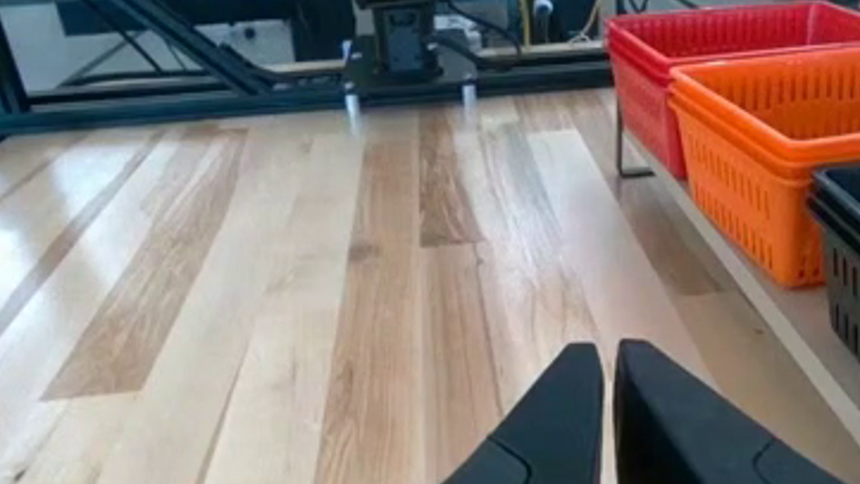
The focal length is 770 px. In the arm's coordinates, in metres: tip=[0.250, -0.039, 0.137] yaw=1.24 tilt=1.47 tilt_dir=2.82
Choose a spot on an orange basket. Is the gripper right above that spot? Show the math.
Orange basket: at (758, 139)
Going straight down, the gripper lands: below the image
Gap right in the image: about 0.082 m
Gap up in the image: about 0.221 m
Image right, in the arm's axes = (cos(yaw), sin(yaw)) = (cos(1.24), sin(1.24)) = (0.325, 0.946)
Image up, in the arm's axes = (-sin(yaw), cos(yaw)) = (-0.946, 0.325)
Move = gap right * image right + gap up * image up = 0.082 * (0.325, 0.946) + 0.221 * (-0.946, 0.325) = (-0.182, 0.149) m
New position = tip + move = (0.250, -0.039) + (-0.182, 0.149) = (0.068, 0.110) m
Distance to move = sqrt((-0.182)^2 + 0.149^2) = 0.235 m
Lined up (within 0.02 m)? 0.235 >= 0.02, so no
